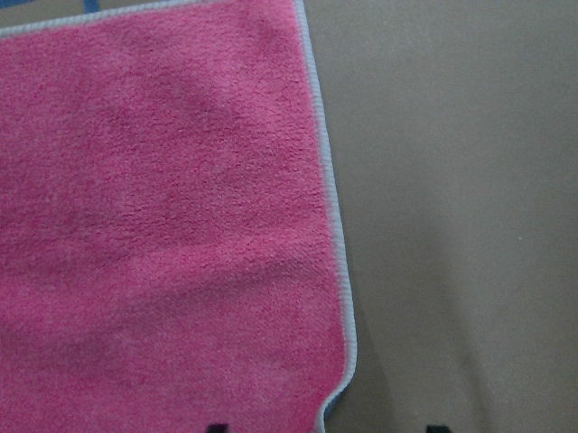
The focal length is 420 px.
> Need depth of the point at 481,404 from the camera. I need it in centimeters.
Its depth is about 19.8 cm.
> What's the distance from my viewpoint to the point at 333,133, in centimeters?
Around 21.6 cm.
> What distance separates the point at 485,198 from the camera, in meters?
0.207 m.
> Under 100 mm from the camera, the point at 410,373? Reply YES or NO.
NO.
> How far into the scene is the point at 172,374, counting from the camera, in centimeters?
Estimated at 20.6 cm.
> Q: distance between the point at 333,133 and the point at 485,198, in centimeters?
roughly 8.2 cm
